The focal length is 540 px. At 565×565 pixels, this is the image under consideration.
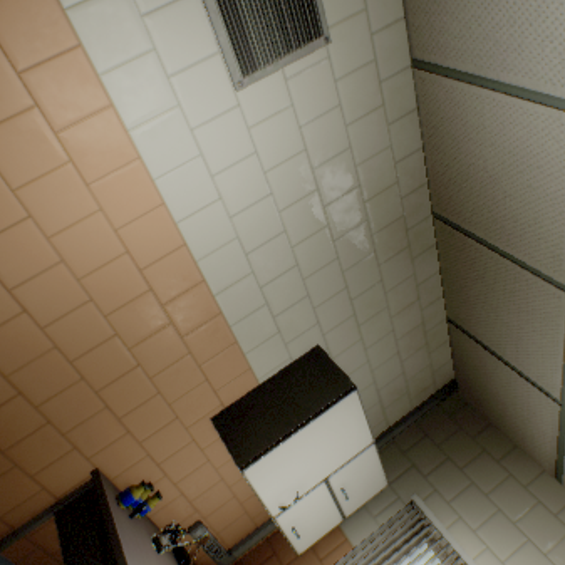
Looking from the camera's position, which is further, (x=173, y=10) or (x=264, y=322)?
(x=264, y=322)

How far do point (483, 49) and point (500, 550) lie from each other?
327 cm

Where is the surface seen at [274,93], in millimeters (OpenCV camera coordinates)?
(-39, -876, 2398)

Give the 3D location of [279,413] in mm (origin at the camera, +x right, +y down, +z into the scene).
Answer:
(-21, 743, 3179)

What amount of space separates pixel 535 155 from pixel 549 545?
110 inches

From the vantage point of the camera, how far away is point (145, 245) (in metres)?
2.47

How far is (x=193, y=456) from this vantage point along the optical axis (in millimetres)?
3396

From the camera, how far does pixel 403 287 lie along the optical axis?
3.61m

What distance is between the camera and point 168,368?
115 inches

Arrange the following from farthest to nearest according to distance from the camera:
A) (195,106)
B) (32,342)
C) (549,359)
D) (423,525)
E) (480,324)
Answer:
(423,525), (480,324), (549,359), (32,342), (195,106)

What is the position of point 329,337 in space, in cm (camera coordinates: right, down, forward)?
(30, 34, 348)

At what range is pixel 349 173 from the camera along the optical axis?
9.41ft

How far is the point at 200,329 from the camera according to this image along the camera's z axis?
2900mm

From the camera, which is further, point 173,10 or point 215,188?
point 215,188

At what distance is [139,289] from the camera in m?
2.58

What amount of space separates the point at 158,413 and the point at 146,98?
68.8 inches

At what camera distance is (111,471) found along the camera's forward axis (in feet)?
10.2

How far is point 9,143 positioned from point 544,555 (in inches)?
157

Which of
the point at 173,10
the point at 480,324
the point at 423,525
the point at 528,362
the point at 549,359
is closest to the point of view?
the point at 173,10

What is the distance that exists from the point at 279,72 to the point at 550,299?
1807 mm

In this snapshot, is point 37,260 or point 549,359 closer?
point 37,260

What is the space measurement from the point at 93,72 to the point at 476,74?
1.63 metres

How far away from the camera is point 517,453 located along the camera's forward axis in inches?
166
